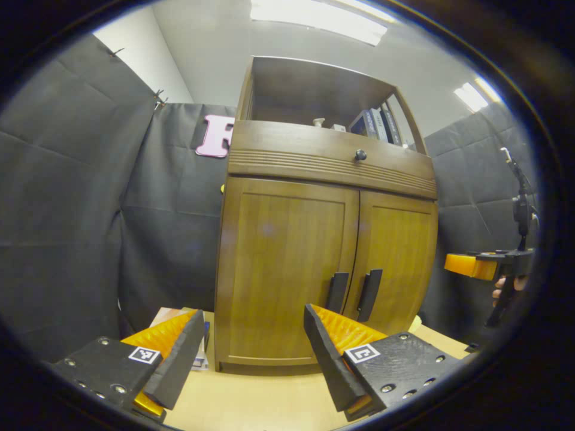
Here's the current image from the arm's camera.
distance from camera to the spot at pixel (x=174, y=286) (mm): 540
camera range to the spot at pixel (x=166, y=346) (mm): 61
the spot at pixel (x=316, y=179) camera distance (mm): 172
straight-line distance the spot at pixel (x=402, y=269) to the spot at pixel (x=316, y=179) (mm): 142
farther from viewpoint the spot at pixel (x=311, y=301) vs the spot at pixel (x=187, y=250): spot at pixel (x=187, y=250)
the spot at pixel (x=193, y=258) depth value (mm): 559
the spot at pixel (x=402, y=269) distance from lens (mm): 174
